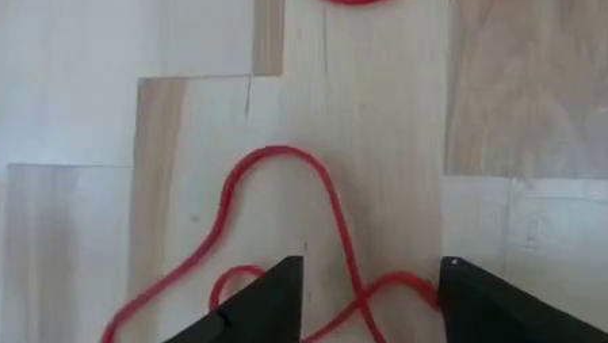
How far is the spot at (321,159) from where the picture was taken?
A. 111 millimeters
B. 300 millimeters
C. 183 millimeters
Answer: A
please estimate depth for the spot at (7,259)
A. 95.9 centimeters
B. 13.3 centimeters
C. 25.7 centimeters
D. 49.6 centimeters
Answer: B
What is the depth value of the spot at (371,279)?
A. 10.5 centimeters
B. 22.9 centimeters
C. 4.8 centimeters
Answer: A
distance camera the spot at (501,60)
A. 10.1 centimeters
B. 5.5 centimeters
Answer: A
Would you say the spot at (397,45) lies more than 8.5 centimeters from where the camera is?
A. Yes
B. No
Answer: A
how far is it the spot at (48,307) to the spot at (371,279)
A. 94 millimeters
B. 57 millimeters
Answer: A
